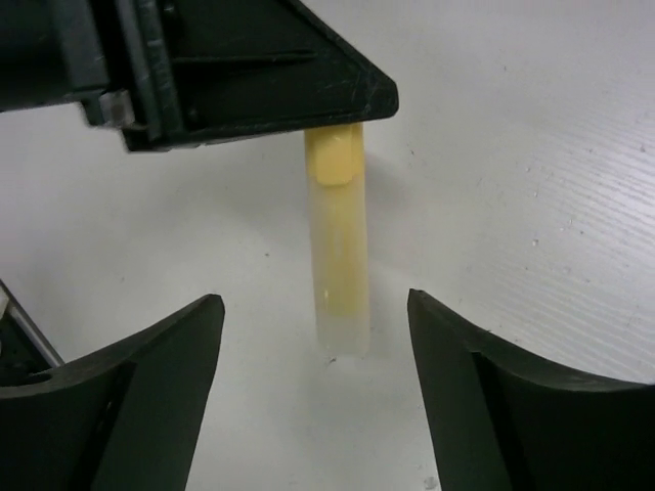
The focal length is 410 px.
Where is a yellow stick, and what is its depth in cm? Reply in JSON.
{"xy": [335, 147], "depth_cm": 15.1}
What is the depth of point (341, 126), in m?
0.149
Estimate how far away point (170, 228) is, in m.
0.338
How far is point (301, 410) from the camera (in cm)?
26.8
